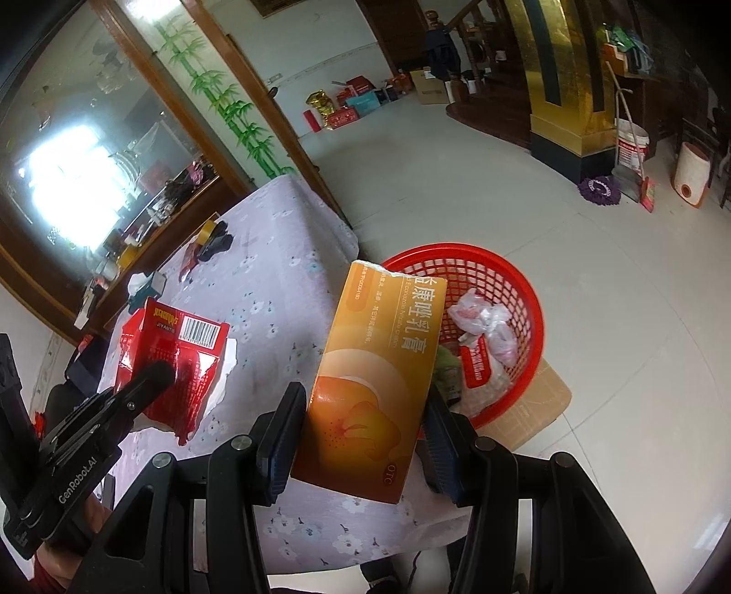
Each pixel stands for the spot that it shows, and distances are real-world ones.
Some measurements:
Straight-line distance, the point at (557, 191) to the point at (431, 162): 97 centimetres.
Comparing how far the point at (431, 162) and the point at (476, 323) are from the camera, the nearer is the point at (476, 323).
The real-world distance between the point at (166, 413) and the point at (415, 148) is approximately 250 centimetres.
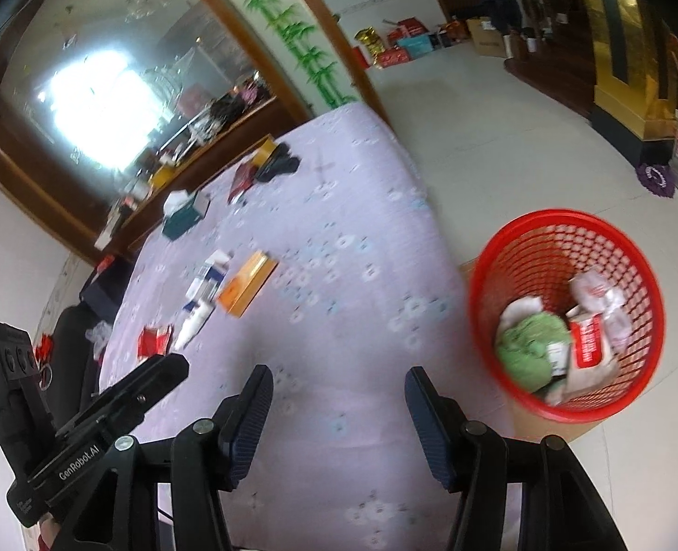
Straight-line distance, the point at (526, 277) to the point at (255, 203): 52 centimetres.
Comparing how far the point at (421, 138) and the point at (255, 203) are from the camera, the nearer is the point at (255, 203).
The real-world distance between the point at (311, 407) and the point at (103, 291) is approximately 142 centimetres.
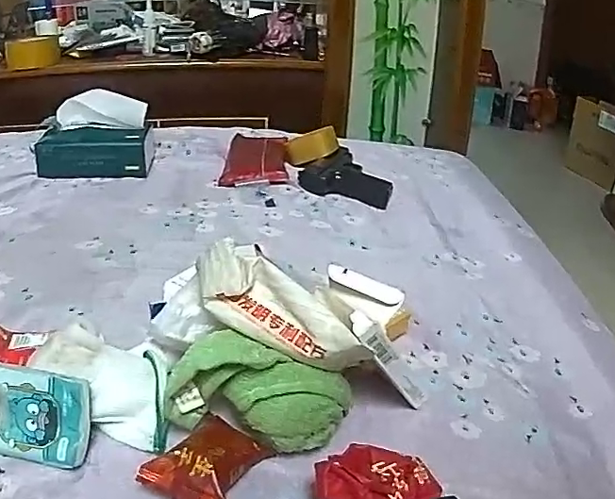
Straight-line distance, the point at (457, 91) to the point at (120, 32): 66 centimetres.
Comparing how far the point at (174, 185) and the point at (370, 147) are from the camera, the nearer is the point at (174, 185).
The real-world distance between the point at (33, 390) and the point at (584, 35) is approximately 516 centimetres.
